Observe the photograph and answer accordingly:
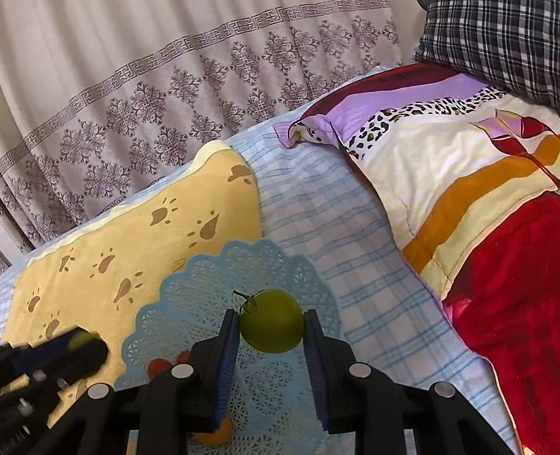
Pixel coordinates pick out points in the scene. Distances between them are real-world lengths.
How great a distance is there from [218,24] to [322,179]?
0.636 meters

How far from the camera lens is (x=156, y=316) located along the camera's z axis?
0.249 metres

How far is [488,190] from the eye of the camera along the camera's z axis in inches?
7.46

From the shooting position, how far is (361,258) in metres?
0.270

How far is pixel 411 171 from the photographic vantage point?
24.6 cm

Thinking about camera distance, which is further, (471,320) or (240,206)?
(240,206)

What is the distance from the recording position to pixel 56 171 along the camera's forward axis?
687 millimetres

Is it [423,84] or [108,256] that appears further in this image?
[108,256]

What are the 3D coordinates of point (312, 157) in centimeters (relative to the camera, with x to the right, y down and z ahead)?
(5.3, -11.4, 44.8)

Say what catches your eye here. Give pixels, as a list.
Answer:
- orange (217, 436)
- red fruit (158, 366)

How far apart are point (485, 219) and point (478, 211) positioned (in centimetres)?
1.0

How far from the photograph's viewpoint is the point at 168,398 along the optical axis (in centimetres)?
6.1

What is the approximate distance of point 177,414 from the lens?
0.057 m

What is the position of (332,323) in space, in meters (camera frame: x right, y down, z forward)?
(0.034, 0.061, 0.169)

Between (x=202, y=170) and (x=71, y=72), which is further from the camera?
(x=71, y=72)

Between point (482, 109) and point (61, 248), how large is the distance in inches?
33.50

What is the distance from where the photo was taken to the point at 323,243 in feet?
0.998

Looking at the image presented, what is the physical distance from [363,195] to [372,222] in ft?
0.169
